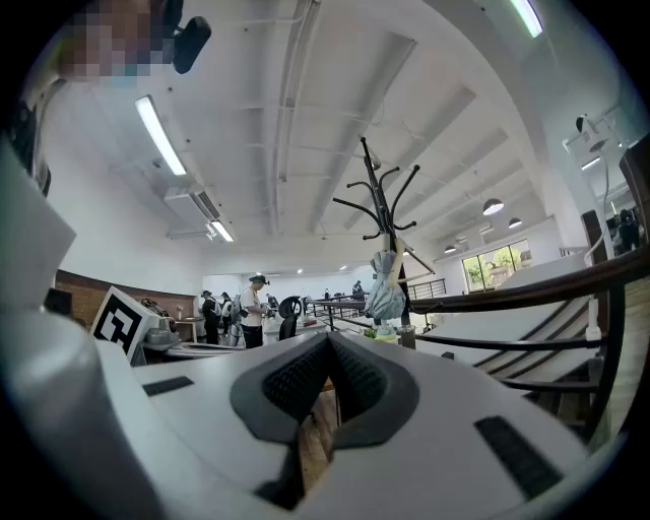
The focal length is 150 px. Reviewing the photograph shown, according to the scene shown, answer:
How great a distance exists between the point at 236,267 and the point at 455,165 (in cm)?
658.1

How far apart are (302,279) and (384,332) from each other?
4391 mm

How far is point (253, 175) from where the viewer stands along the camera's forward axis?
2.504 meters

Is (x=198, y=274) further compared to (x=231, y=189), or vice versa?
(x=198, y=274)

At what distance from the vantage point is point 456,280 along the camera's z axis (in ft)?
18.125

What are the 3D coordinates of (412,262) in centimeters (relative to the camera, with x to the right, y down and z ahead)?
(346.2, 13.3, 583.4)

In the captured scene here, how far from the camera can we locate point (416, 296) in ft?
19.882

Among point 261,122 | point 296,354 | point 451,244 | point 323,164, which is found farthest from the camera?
point 451,244

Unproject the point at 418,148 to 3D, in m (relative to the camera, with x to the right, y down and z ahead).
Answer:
(1.777, -2.180, 2.368)

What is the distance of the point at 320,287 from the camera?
16.690ft

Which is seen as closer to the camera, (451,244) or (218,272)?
(218,272)

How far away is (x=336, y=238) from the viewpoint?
5.425m

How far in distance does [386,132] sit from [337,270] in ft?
13.791

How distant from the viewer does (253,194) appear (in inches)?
118.49

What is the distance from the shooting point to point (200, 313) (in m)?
3.630

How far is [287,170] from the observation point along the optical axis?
2527 millimetres

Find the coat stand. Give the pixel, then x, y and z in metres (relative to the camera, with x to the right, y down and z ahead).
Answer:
(377, 198), at (0.199, -0.249, 0.586)

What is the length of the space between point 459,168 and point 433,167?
0.754 meters

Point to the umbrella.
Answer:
(386,289)
